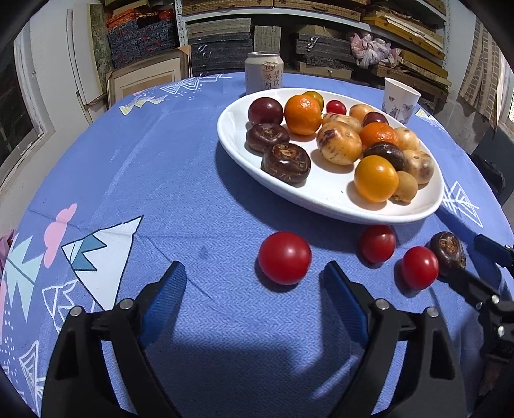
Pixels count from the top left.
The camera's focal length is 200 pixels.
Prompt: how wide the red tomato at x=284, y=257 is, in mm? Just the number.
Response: 29

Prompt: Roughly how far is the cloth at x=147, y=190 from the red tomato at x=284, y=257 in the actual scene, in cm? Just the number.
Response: 14.8

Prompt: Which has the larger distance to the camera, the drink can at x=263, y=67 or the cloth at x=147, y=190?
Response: drink can

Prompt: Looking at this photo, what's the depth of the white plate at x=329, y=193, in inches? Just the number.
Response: 6.0

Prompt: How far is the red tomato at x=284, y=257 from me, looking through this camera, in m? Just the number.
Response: 0.102

